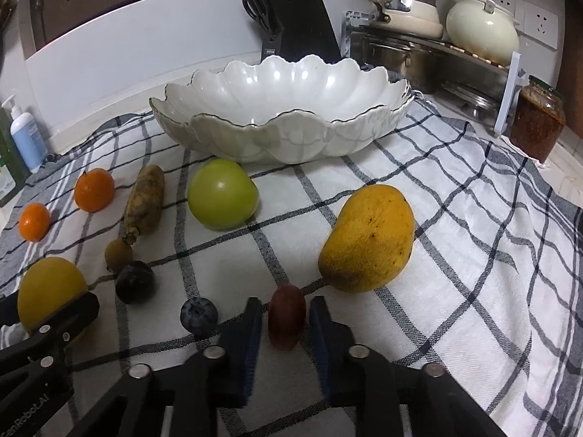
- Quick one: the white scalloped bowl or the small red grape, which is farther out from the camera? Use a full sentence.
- Between the small red grape and the white scalloped bowl, the greater distance from the camera belongs to the white scalloped bowl.
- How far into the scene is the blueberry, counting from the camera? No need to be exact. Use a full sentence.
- The z-distance from the camera to the blueberry is 12 centimeters.
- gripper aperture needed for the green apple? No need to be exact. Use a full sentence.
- The physical width of the green apple comes out to 4 centimeters.
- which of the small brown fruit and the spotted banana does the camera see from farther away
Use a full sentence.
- When the small brown fruit and the spotted banana are compared by camera distance, the farther is the spotted banana.
